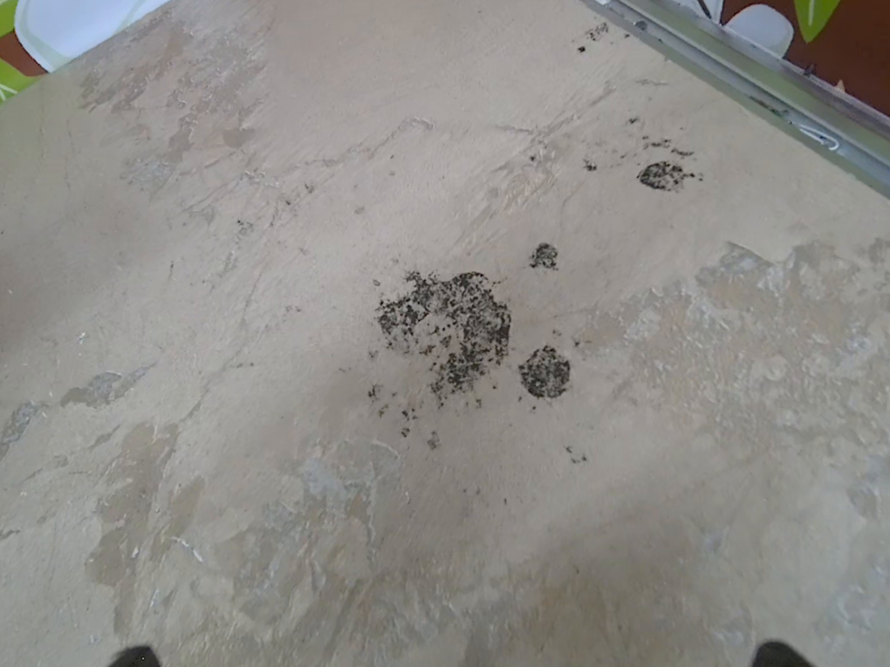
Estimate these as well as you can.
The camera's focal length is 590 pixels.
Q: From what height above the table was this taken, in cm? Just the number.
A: 19.2
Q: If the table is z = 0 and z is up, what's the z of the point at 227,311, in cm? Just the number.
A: 0.0
